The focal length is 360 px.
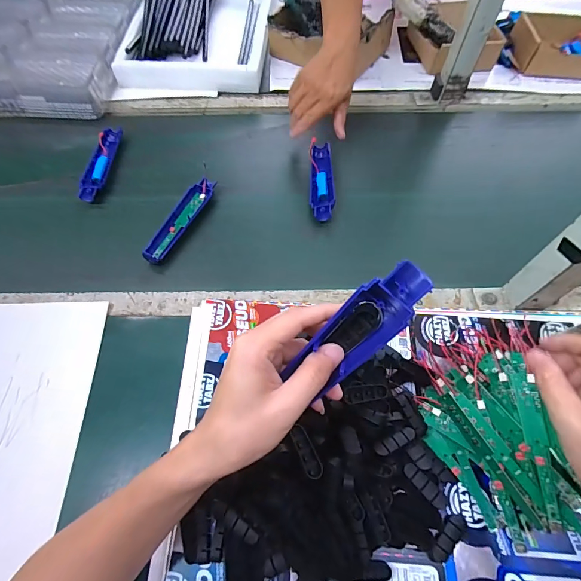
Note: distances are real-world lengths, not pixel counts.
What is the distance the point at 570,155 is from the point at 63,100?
91.5 cm

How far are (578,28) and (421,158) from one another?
49.7 cm

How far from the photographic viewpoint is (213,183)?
589 millimetres

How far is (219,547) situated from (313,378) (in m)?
0.22

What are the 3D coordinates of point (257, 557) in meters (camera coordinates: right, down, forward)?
(-0.032, 0.251, 0.333)

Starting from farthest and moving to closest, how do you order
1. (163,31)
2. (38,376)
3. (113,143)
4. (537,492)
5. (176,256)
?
(163,31)
(113,143)
(176,256)
(38,376)
(537,492)

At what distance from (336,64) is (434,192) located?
0.905 feet

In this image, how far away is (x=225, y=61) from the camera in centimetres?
74.1

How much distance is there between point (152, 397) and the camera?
16.75 inches

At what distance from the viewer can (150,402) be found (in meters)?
0.42

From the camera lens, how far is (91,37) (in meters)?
0.76

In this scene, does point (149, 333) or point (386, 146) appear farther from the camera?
point (386, 146)

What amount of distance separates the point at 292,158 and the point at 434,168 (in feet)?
0.87

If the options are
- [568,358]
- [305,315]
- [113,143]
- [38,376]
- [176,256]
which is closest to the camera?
[305,315]

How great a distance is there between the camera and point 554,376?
0.961 feet

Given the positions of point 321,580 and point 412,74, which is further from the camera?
point 412,74

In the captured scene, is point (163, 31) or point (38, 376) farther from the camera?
point (163, 31)

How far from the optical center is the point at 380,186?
671mm

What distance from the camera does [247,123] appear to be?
70.1cm

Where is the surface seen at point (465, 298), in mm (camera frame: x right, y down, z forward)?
(240, 12, 504)

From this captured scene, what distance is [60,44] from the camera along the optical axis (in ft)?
2.48

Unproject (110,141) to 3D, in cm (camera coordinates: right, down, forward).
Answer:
(-32.6, -26.7, 64.1)

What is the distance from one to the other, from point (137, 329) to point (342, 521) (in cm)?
32.9
